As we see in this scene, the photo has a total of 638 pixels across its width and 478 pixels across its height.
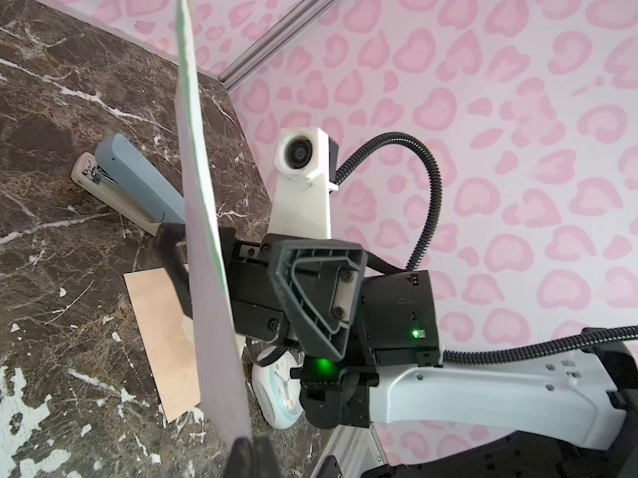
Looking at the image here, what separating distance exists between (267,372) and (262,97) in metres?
0.589

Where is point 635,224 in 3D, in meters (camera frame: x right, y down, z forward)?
(0.482, -0.019, 0.672)

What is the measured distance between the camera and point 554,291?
28.02 inches

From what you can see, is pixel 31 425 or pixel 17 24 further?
pixel 17 24

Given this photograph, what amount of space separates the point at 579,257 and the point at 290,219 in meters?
0.625

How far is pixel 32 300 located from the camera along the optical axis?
274 millimetres

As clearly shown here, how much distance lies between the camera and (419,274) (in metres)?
0.303

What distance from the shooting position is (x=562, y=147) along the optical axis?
68.6cm

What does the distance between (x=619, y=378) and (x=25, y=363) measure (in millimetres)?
481

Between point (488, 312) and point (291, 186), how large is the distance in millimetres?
609

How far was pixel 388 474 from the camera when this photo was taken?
48.1cm

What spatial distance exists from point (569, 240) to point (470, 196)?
0.164 metres

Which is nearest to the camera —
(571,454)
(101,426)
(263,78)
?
(101,426)

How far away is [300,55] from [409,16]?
0.707ft

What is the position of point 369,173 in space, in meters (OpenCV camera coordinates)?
(0.094, -0.125, 0.780)

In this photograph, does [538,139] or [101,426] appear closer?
[101,426]

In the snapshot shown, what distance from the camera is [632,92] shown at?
655mm

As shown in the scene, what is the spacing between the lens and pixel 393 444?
81.5 cm

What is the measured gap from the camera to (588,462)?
331 mm

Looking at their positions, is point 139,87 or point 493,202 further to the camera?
point 493,202

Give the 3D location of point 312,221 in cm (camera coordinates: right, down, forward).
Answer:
(-0.7, -1.1, 25.7)

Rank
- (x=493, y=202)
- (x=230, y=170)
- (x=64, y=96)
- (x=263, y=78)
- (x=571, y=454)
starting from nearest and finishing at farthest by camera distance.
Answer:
1. (x=571, y=454)
2. (x=64, y=96)
3. (x=230, y=170)
4. (x=493, y=202)
5. (x=263, y=78)

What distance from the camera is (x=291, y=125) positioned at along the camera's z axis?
0.815m
